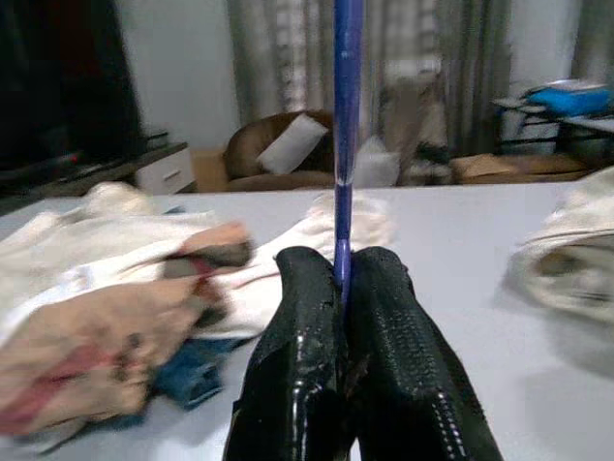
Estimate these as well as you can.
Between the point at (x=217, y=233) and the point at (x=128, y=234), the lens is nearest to the point at (x=217, y=233).
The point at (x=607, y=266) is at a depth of 36.1 centimetres.
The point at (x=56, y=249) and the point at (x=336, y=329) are 47.7 centimetres apart.
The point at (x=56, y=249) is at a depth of 44.8 centimetres.
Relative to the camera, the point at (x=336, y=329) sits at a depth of 6.9 centimetres.
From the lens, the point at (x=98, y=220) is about 52.5 centimetres away.
